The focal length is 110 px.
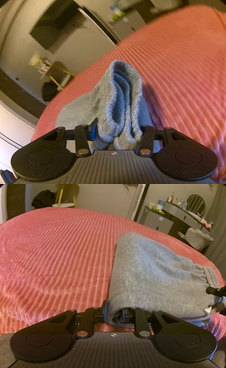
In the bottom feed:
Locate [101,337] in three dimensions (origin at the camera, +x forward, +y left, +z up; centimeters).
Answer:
(6.4, 0.8, -4.0)

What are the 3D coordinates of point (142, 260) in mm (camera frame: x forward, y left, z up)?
(210, -58, 37)

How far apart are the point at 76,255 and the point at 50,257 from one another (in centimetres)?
7.1

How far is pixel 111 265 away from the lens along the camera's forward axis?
267mm

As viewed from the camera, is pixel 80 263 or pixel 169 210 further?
pixel 169 210

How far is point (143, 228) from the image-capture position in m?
0.532

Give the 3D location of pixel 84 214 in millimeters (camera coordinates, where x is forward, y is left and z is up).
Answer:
(474, 156, 341)

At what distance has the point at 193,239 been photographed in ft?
3.675

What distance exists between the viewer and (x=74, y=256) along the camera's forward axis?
255 mm

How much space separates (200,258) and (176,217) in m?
1.014

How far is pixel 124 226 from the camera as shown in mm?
465

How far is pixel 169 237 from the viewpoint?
576mm

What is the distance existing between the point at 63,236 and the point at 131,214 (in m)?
1.671

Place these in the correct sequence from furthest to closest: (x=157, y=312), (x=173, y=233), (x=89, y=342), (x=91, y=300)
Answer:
(x=173, y=233) → (x=91, y=300) → (x=157, y=312) → (x=89, y=342)

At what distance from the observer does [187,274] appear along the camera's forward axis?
8.88 inches

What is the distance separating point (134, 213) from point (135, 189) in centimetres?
49.3

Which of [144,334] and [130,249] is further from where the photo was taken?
[130,249]

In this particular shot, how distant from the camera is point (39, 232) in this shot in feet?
0.960

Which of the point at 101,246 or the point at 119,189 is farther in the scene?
the point at 119,189

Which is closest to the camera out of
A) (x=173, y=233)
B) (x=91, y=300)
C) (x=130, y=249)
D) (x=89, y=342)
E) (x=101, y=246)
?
(x=89, y=342)

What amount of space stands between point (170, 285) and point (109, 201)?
1865 millimetres

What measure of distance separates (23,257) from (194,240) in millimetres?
1734

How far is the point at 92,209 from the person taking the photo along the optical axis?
1592 millimetres
